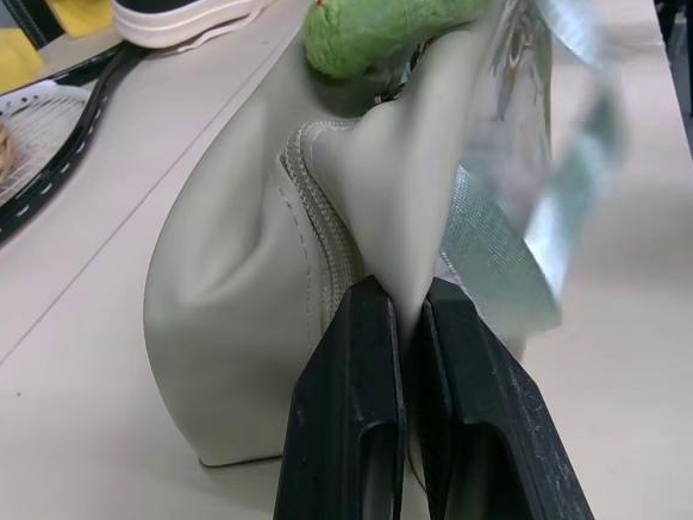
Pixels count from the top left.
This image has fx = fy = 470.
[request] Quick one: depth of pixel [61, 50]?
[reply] 63.3 centimeters
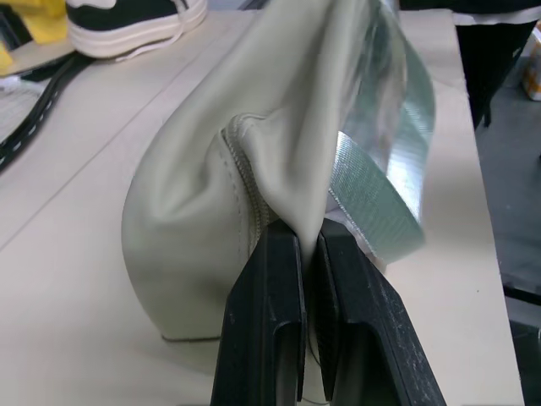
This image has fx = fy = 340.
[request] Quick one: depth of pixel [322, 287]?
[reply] 7.0 centimeters
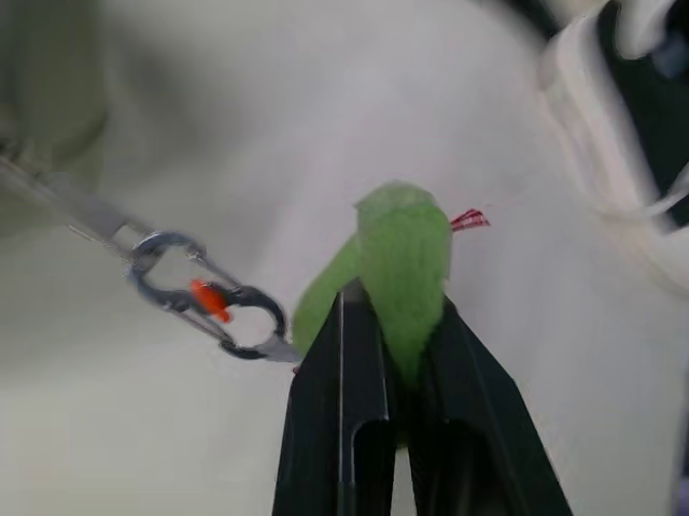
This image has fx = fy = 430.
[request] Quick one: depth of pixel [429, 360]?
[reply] 6.5 centimeters
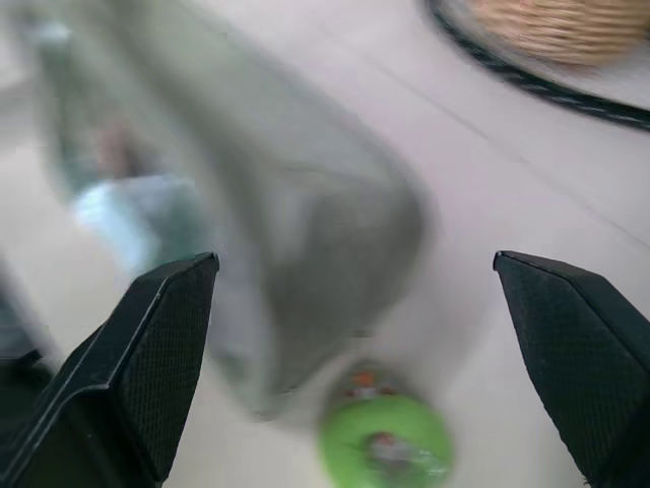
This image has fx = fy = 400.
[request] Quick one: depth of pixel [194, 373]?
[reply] 8.1 centimeters
